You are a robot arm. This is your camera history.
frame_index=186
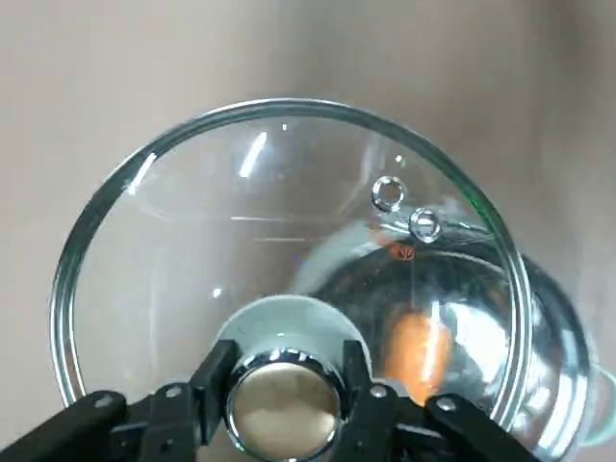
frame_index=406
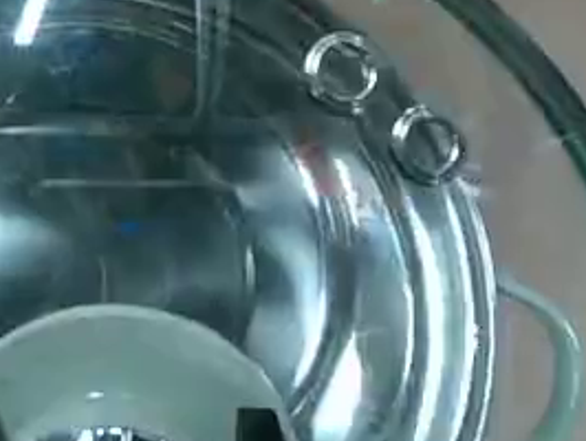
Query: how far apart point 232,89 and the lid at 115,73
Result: 30 millimetres
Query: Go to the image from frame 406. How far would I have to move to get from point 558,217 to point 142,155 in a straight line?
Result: 226 millimetres
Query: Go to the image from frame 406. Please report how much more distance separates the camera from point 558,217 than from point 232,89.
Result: 182 millimetres
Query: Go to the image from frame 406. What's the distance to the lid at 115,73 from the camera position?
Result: 212 millimetres
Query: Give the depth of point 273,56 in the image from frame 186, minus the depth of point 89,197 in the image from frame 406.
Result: 127 millimetres
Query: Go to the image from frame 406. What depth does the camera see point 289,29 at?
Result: 205 millimetres
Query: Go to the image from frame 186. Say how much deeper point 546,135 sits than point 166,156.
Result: 197 millimetres
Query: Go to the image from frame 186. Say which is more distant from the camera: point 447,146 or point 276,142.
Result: point 447,146
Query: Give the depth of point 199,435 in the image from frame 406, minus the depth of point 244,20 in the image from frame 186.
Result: -232 millimetres
